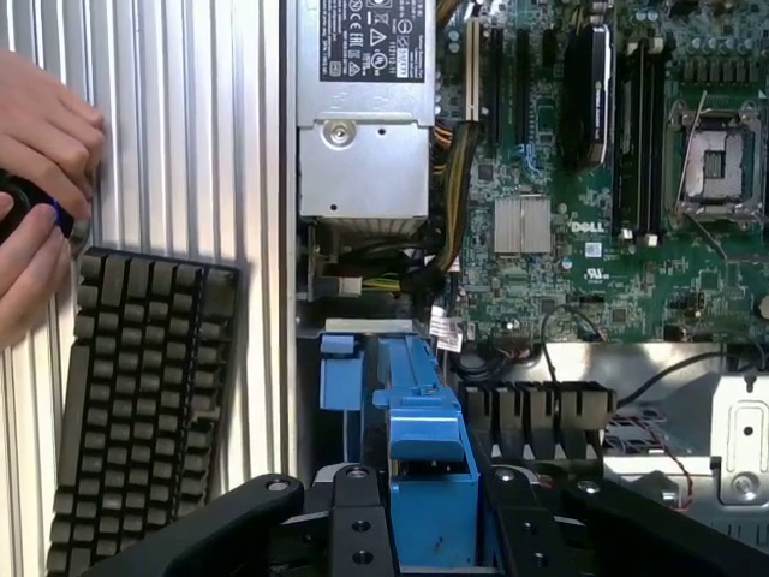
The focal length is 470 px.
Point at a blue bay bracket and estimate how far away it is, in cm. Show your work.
Location: (434, 505)
Edge pixels: (390, 456), (469, 445)
Size in the image = sqrt((469 - 390)^2 + (456 - 445)^2) = 80 px
Real size: about 2.0 cm
Depth = focal length * real size / size in the image = 470 * 2.0 / 80 = 11.8 cm
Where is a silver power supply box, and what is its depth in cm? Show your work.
Location: (364, 51)
Edge pixels: (298, 117), (434, 117)
Size in the image = 434 - 298 = 136 px
Real size: about 6.6 cm
Depth = focal length * real size / size in the image = 470 * 6.6 / 136 = 22.8 cm
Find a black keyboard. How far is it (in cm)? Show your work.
Location: (150, 363)
Edge pixels: (65, 411), (217, 428)
Size in the image = sqrt((217 - 65)^2 + (428 - 411)^2) = 153 px
Real size: about 12.0 cm
Depth = focal length * real size / size in the image = 470 * 12.0 / 153 = 36.9 cm
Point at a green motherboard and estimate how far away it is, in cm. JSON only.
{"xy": [695, 283], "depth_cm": 38.3}
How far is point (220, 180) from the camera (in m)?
0.40
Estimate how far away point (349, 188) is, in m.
0.23
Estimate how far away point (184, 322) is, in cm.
36.6
